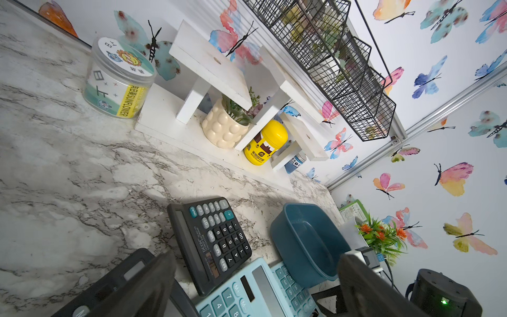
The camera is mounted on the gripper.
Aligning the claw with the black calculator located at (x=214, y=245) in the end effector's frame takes 6 cm to the left and 14 cm down.
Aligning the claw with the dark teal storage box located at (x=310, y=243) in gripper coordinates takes 15 cm to the right and 32 cm down.
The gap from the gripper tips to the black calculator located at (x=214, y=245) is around 20 cm.
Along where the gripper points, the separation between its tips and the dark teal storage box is 28 cm.
